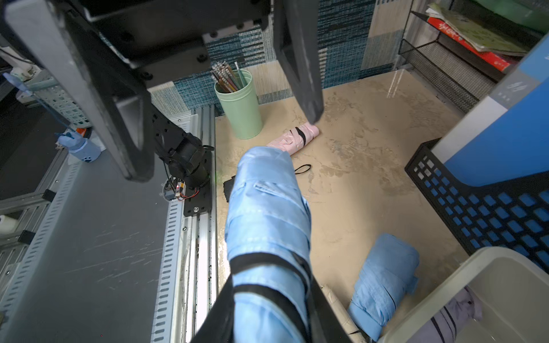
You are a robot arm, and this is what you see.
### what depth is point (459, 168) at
36.3 cm.

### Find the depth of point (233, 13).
11.6 cm.

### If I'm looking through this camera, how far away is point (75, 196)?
57.8 cm.

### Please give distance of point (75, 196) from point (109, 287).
32.5 cm.

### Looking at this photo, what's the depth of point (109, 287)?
42.3 cm.

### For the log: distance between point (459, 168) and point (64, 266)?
88.5 cm.

